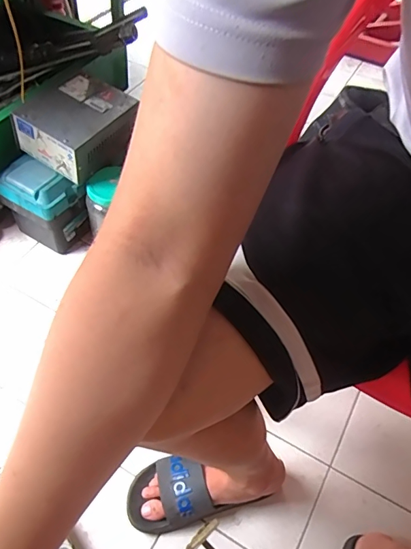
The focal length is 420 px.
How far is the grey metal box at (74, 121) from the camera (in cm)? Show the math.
Opposite edges: (22, 102), (122, 164)
Actual size ≈ 25.6 cm
Size in the image = √((122 − 22)² + (164 − 102)²) = 118 px
Distance = focal length × actual size / size in the image = 420 × 25.6 / 118 = 91.1 cm
